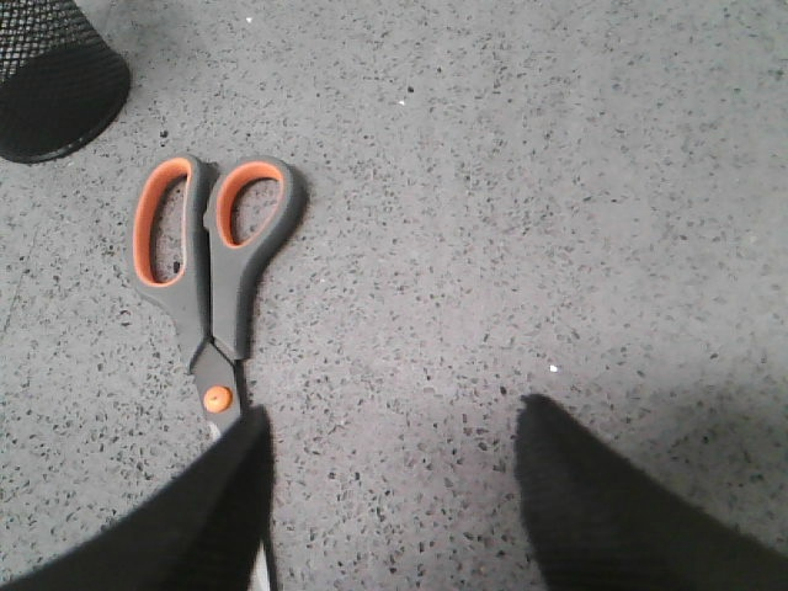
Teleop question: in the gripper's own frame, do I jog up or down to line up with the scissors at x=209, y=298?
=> down
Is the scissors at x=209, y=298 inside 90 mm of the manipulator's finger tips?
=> no
